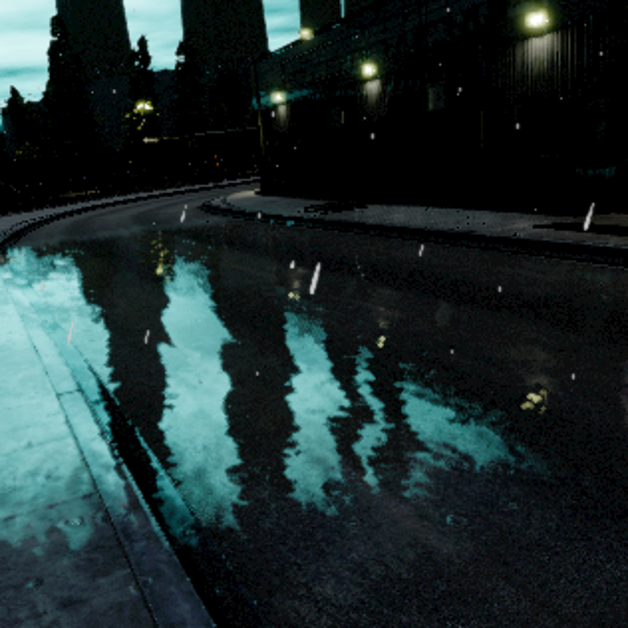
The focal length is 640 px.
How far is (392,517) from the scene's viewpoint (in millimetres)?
5476

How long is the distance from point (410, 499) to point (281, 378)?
3.38 metres

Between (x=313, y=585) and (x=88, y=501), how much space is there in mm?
2079

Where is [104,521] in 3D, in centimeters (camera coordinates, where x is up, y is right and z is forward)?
(-170, -174, 504)

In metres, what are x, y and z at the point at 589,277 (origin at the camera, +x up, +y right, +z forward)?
(0.72, 5.14, 13.20)

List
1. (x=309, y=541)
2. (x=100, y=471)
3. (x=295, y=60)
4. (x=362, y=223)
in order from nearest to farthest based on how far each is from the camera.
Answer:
(x=309, y=541), (x=100, y=471), (x=362, y=223), (x=295, y=60)

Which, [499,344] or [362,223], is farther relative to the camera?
[362,223]

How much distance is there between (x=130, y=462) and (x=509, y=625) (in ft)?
12.5

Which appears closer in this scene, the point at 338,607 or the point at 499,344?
the point at 338,607

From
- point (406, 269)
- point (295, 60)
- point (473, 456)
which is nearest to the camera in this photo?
point (473, 456)

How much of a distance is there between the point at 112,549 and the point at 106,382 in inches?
184

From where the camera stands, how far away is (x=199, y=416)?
25.2 ft

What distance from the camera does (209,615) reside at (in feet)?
13.1

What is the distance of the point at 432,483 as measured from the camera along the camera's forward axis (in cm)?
598

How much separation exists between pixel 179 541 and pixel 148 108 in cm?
6888

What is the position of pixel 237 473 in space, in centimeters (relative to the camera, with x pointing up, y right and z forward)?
(-158, -79, 627)

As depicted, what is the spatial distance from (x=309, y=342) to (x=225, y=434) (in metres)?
3.37

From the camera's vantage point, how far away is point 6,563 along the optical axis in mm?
4528

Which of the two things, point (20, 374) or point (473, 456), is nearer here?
point (473, 456)

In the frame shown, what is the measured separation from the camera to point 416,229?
19.6m

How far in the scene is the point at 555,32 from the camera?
1866cm

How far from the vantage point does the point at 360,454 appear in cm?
658

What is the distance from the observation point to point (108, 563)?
4.51m
